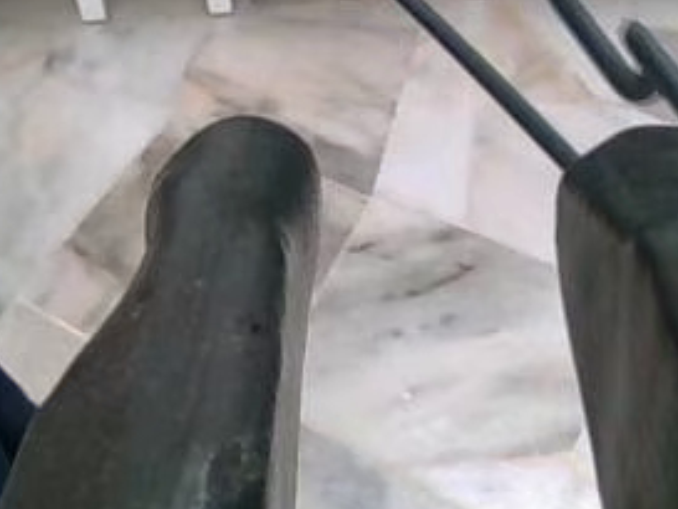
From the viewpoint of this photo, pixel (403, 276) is 100.7 centimetres away.
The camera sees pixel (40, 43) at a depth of 128.4 centimetres.
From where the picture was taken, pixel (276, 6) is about 132.1 centimetres away.
